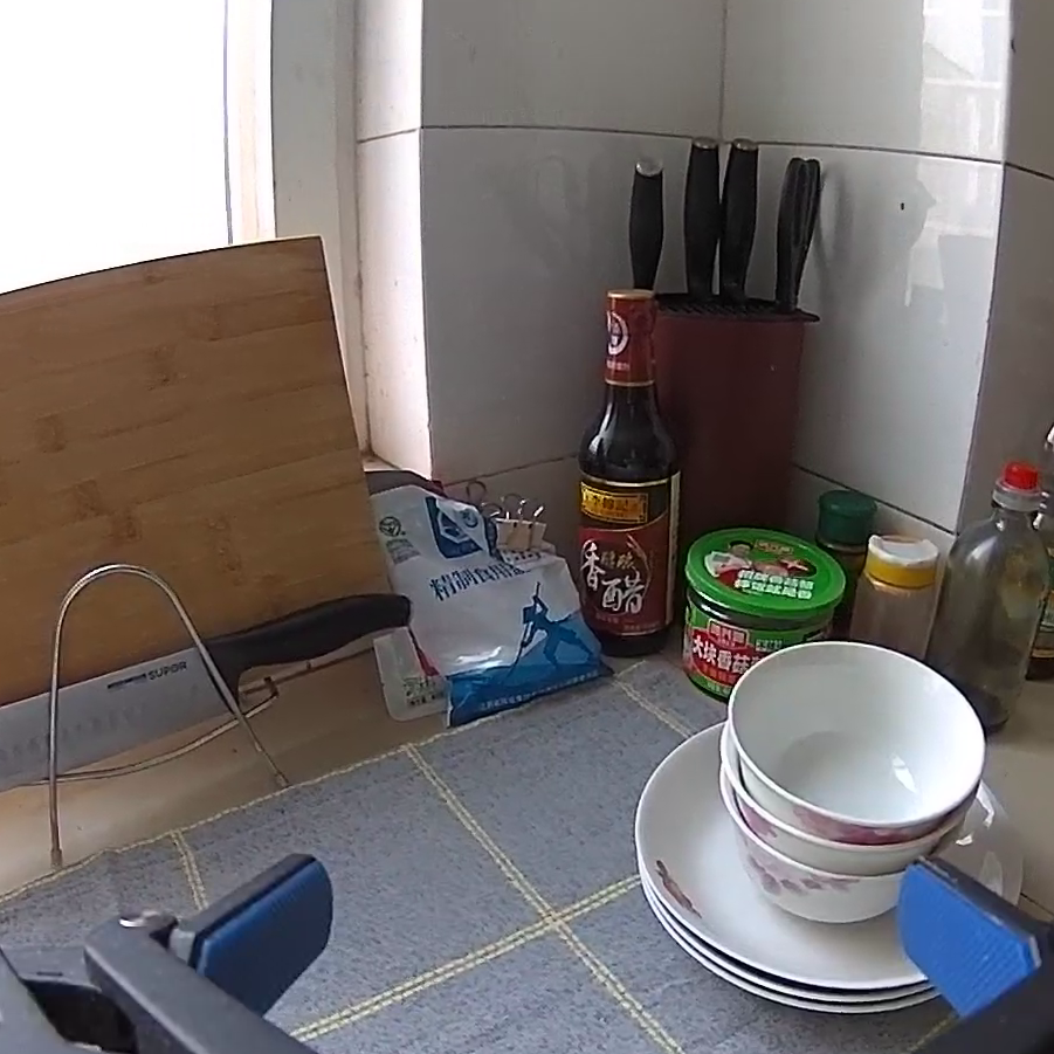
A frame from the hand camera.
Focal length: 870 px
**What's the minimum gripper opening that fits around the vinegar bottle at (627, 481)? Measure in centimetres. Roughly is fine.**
6

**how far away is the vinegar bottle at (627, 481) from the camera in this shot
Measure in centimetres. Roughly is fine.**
54

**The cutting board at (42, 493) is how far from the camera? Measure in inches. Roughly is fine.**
15

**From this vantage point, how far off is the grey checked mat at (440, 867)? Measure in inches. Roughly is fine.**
17

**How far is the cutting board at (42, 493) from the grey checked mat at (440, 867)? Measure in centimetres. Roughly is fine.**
29

